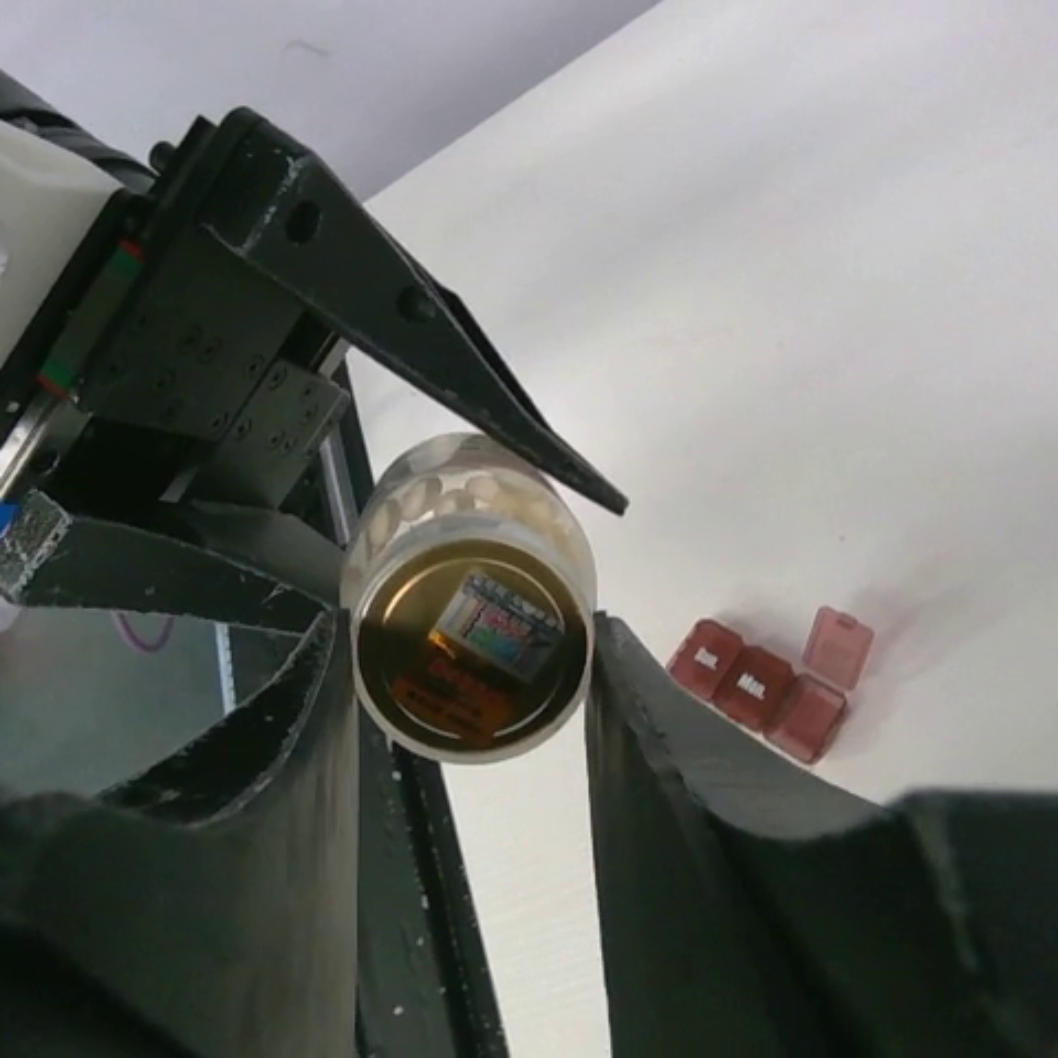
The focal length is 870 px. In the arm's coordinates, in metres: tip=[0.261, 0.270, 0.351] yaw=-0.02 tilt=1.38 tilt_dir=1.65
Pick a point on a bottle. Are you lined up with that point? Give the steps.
Bottle: pixel (468, 571)
Where the gripper would land if it went straight down: (483, 631)
Offset right in the picture ≈ 0.007 m
Offset up in the picture ≈ 0.003 m
Picture right, in the arm's axes = (cos(yaw), sin(yaw)) = (cos(-0.02), sin(-0.02)) = (1.000, -0.020)
Picture up, in the arm's axes = (-sin(yaw), cos(yaw)) = (0.020, 1.000)
Move = offset right × picture right + offset up × picture up = 0.007 × (1.000, -0.020) + 0.003 × (0.020, 1.000) = (0.007, 0.003) m
Goal = tip + move = (0.261, 0.270) + (0.007, 0.003) = (0.268, 0.273) m
Length of the move = √(0.007² + 0.003²) = 0.008 m
Lined up (within 0.02 m)? 0.008 < 0.02, so yes
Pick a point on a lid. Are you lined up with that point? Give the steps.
Lid: pixel (472, 644)
Where the gripper would land if it went straight down: (483, 631)
Offset right in the picture ≈ 0.004 m
Offset up in the picture ≈ -0.007 m
Picture right, in the arm's axes = (cos(yaw), sin(yaw)) = (cos(-0.02), sin(-0.02)) = (1.000, -0.020)
Picture up, in the arm's axes = (-sin(yaw), cos(yaw)) = (0.020, 1.000)
Move = offset right × picture right + offset up × picture up = 0.004 × (1.000, -0.020) + (-0.007) × (0.020, 1.000) = (0.004, -0.007) m
Goal = tip + move = (0.261, 0.270) + (0.004, -0.007) = (0.265, 0.263) m
Length of the move = √(0.004² + (-0.007)²) = 0.008 m
Lined up (within 0.02 m)? 0.008 < 0.02, so yes
